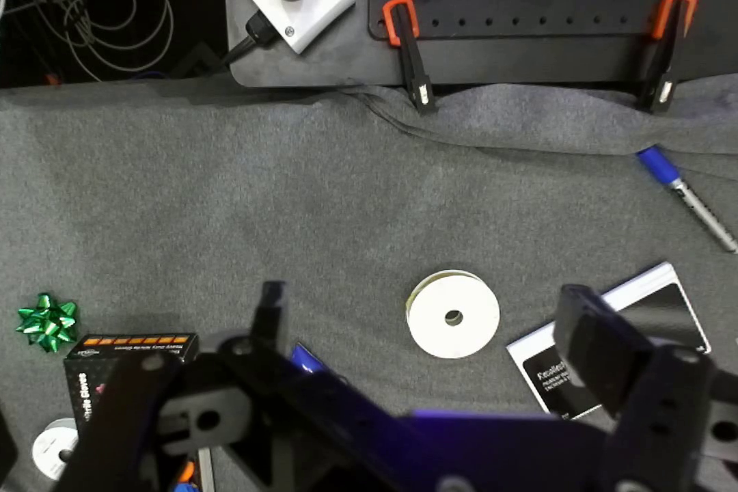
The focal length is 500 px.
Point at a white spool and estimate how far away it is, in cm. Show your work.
Position in the image: (454, 313)
Opposite edges: (414, 339), (490, 289)
Size in pixels = √((490 - 414)² + (339 - 289)²) = 91 px
Physical size ≈ 10.2 cm
Depth = focal length × physical size / size in pixels = 500 × 10.2 / 91 = 56.0 cm
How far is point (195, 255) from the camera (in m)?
0.569
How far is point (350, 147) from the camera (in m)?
0.533
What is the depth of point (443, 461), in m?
0.074
